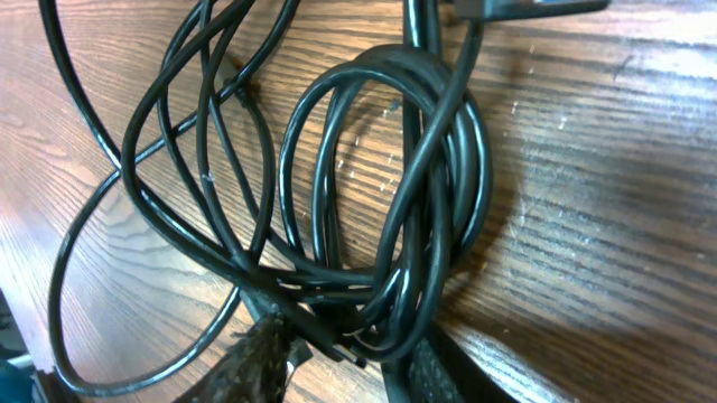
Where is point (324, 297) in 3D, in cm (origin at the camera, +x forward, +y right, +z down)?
(11.2, -1.0, 3.0)

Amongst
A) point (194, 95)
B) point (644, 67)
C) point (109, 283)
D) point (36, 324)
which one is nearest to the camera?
point (644, 67)

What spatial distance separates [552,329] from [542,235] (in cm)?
2.5

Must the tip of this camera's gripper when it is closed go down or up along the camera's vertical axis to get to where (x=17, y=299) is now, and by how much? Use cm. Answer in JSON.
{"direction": "down", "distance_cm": 9.6}

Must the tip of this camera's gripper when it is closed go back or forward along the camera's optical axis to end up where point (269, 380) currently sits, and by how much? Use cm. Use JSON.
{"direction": "back", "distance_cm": 2.6}

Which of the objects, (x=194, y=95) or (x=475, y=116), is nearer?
(x=475, y=116)

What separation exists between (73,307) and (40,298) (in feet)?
0.389

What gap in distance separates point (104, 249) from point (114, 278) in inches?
1.14

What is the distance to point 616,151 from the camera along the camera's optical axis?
3.39 inches

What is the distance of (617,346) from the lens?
3.39 inches

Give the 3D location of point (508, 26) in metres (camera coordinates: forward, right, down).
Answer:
(0.101, 0.043, -0.048)

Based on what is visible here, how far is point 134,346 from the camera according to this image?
25.1 cm

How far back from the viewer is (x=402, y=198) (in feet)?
0.293

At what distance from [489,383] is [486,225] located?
0.173 ft

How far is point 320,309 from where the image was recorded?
113 mm

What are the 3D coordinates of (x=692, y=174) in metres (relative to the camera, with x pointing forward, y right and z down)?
(0.078, 0.073, -0.006)

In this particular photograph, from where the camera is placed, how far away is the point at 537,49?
96 millimetres

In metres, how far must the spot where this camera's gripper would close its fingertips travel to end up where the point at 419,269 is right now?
0.024

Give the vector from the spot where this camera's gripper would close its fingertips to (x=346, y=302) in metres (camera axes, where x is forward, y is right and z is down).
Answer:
(0.016, -0.002, -0.004)

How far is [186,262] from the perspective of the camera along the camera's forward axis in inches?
8.17

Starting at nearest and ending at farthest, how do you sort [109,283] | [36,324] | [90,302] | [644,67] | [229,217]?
[644,67] → [229,217] → [109,283] → [90,302] → [36,324]

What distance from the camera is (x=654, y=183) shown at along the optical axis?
3.22 inches

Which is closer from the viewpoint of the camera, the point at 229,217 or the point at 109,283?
the point at 229,217

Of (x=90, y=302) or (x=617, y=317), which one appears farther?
(x=90, y=302)

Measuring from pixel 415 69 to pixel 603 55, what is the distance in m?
0.045

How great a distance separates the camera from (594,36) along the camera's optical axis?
8.8 centimetres

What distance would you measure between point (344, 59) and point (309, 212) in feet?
0.197
